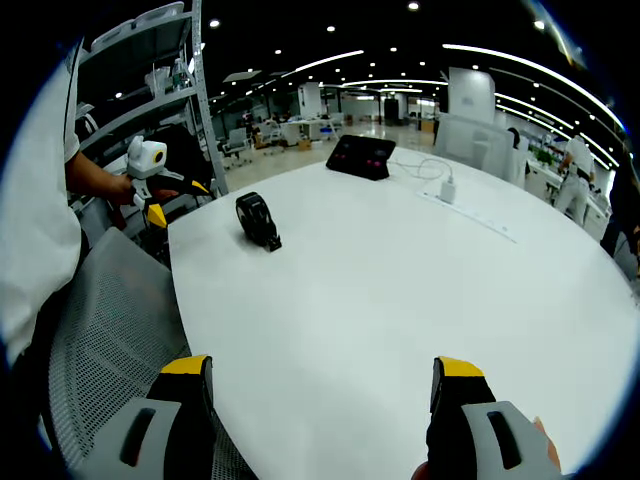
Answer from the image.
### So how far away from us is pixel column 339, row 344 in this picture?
Pixel column 339, row 344 sits about 21.0 centimeters away.

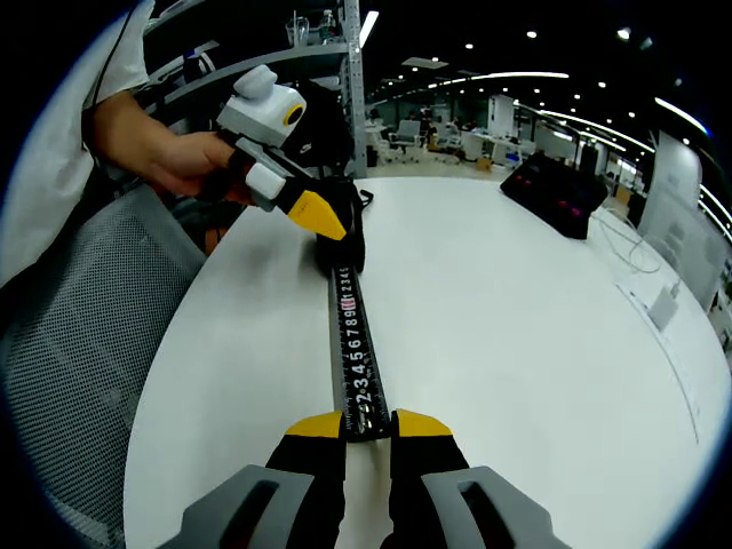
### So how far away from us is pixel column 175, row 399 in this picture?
Pixel column 175, row 399 sits about 12.8 centimeters away.

